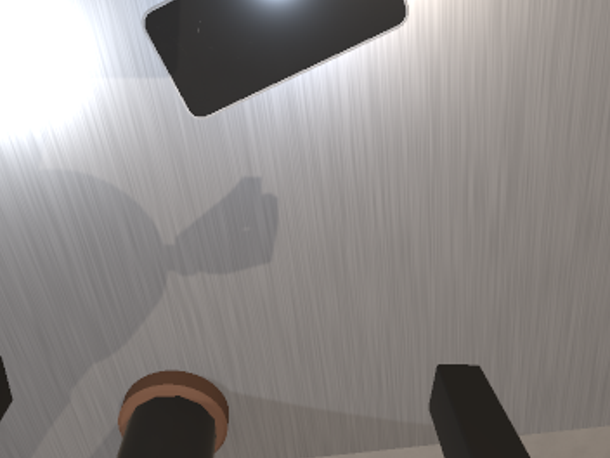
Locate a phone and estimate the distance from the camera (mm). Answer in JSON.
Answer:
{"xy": [278, 13], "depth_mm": 336}

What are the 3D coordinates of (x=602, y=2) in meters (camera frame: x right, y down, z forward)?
(0.176, -0.134, 0.350)

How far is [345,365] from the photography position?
46.2cm

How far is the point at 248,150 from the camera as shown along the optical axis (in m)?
0.379

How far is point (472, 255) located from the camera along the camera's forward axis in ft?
1.385

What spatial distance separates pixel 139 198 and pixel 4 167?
3.57 inches

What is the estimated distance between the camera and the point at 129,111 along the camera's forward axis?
0.365 meters

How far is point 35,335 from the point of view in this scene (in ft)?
1.432

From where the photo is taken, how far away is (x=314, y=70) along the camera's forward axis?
359 millimetres

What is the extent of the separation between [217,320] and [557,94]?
0.931 ft

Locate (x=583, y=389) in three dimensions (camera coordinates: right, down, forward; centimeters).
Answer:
(23.3, 13.5, 48.3)

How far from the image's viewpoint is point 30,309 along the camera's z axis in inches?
16.77

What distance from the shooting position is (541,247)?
0.422 m
